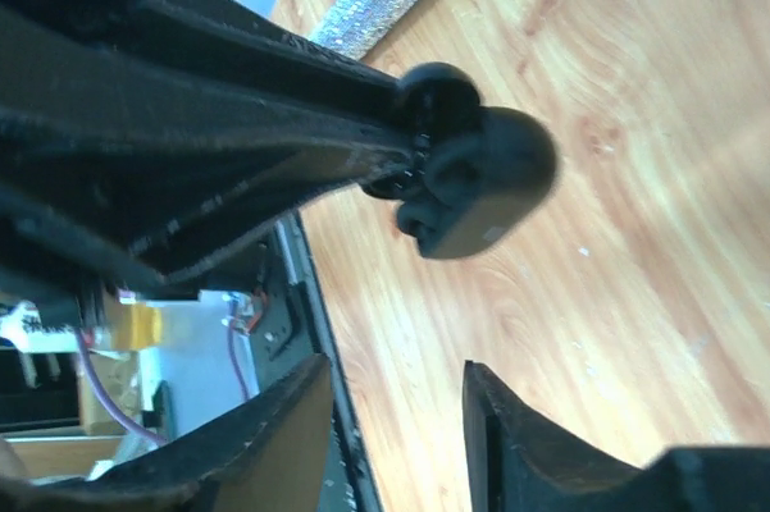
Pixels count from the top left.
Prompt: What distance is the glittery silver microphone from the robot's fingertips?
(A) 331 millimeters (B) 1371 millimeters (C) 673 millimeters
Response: A

